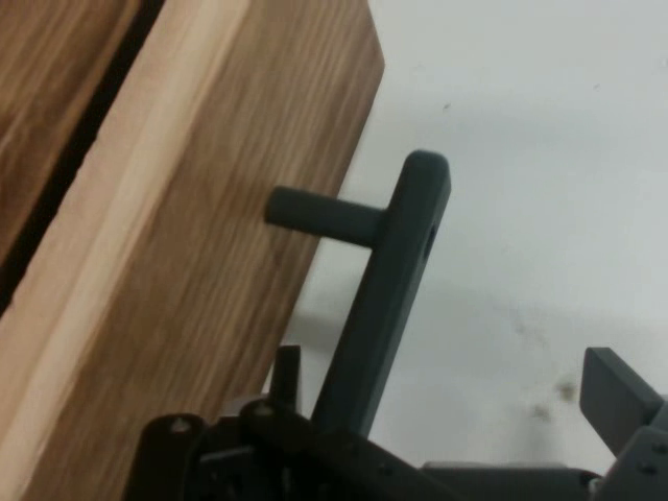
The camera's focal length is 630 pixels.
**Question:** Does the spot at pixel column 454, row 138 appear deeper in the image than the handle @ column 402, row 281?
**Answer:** yes

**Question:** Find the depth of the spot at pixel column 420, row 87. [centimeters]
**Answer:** 29.8 cm

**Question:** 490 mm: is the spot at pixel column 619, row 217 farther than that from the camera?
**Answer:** no

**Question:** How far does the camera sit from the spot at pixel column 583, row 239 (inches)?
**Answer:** 9.8 in

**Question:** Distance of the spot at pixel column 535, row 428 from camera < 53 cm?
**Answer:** yes

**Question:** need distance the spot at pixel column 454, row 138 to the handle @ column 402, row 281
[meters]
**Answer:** 0.131 m

